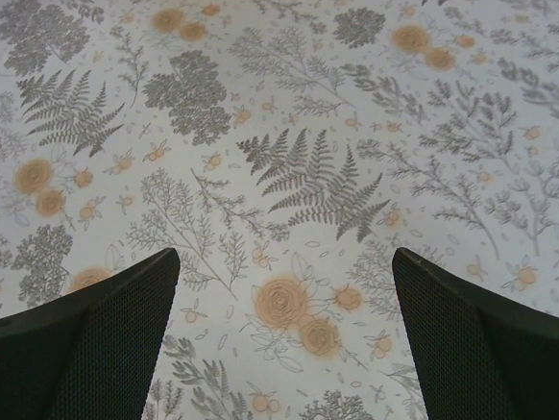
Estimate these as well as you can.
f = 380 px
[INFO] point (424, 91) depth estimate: 0.379 m
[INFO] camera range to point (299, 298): 0.315 m
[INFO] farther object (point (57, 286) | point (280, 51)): point (280, 51)
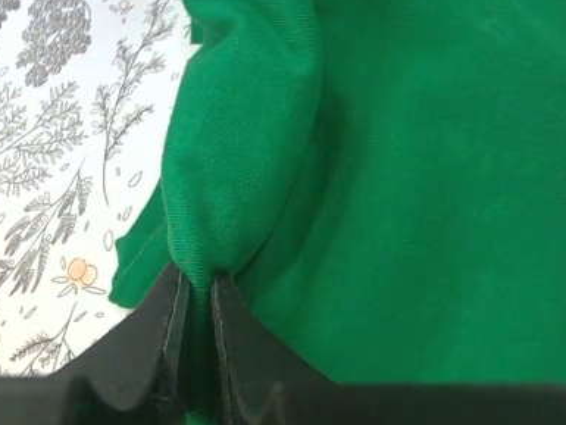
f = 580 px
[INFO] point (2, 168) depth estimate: 0.294 m
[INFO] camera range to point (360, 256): 0.170 m
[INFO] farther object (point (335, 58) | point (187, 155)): point (335, 58)
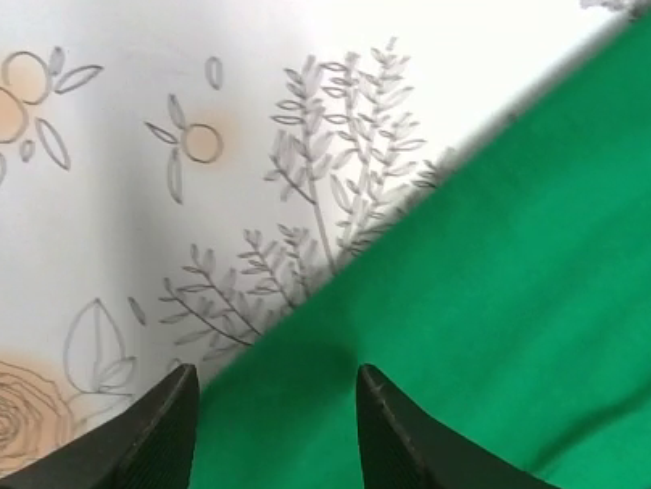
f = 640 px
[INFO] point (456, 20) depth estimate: 0.136 m
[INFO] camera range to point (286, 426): 0.161 m
